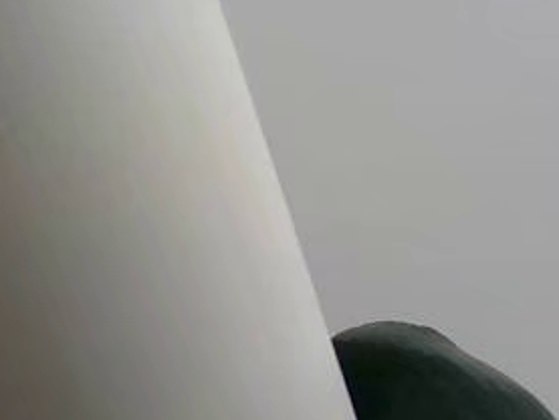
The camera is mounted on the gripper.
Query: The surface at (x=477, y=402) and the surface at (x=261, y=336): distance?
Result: 2.2 cm
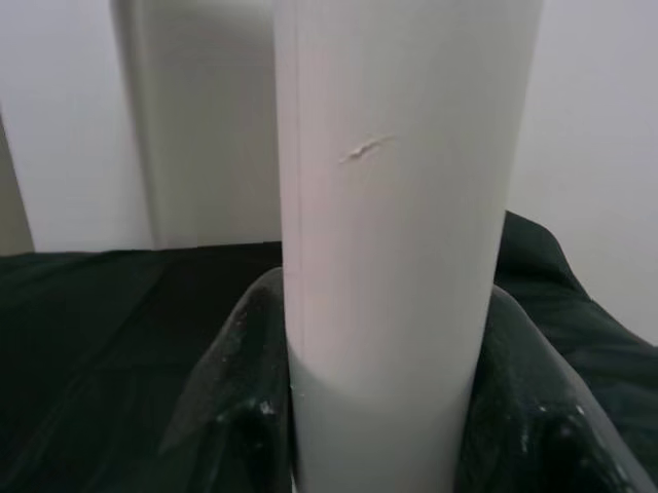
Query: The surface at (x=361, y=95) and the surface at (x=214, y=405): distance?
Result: 4.5 cm
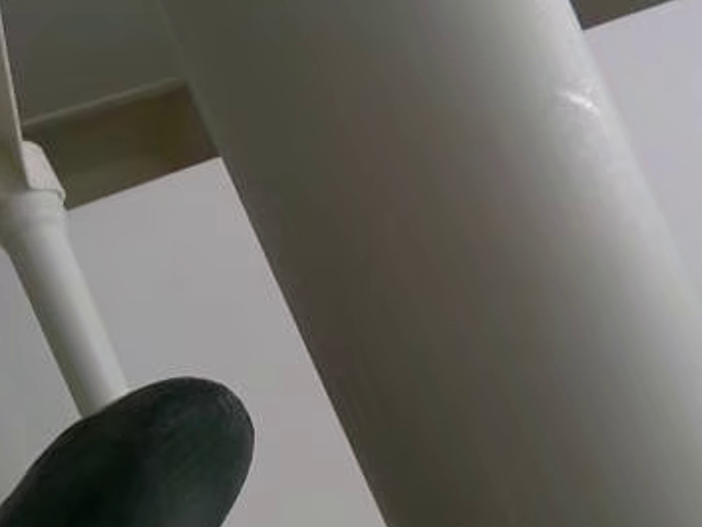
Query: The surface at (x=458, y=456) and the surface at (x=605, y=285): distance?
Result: 1.7 cm
